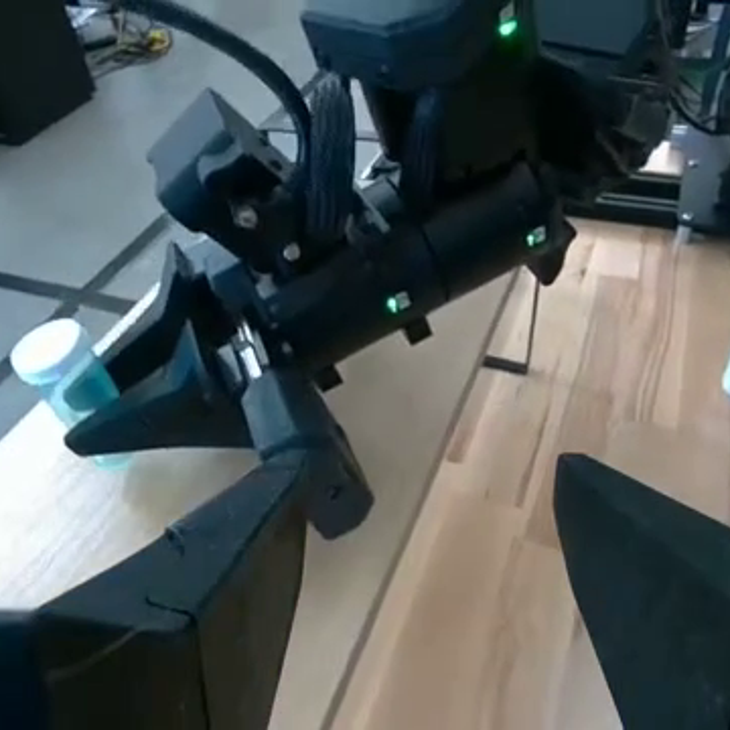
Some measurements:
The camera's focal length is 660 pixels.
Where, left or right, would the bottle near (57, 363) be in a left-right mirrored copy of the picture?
right
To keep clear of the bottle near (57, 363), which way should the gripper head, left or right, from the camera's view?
right
